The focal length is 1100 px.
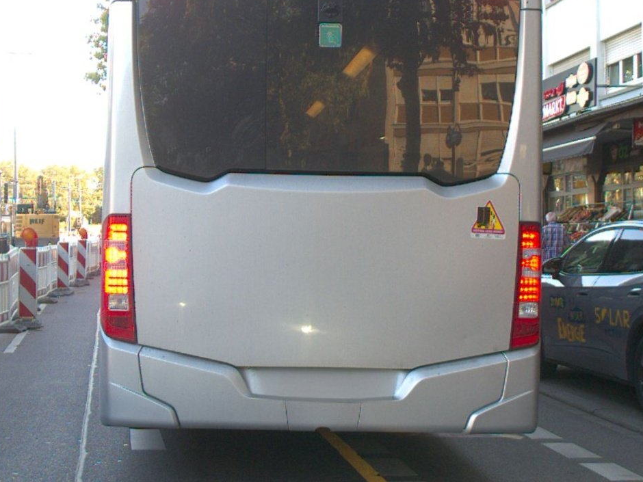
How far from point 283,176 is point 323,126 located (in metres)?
0.34

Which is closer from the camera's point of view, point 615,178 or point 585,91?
point 585,91

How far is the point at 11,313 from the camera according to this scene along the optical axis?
15971mm

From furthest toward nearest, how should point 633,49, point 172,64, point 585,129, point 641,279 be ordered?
point 633,49
point 585,129
point 641,279
point 172,64

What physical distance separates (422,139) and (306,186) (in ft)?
2.25

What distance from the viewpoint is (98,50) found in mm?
43857

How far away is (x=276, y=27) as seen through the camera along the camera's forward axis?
19.9ft

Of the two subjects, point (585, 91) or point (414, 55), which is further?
point (585, 91)

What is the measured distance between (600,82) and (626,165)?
96.6 inches

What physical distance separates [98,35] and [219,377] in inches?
1502

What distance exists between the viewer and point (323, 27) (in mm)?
6068

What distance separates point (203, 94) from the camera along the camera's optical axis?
605 cm

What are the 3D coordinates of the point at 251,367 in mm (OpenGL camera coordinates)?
(-391, -667, -6111)

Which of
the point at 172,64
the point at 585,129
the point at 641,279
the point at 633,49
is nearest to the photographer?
the point at 172,64

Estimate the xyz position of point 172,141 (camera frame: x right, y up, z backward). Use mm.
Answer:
(-823, 520, -6031)

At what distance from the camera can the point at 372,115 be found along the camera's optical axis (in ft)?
20.3

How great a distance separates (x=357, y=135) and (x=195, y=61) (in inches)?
38.1

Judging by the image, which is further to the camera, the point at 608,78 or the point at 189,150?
the point at 608,78

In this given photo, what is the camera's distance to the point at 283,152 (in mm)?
6086

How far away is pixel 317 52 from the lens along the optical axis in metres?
6.10

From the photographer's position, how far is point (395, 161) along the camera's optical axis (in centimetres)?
613

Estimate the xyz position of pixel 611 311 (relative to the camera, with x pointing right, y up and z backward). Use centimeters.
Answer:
(254, -59, -1002)

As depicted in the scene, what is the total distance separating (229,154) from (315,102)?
0.55 meters
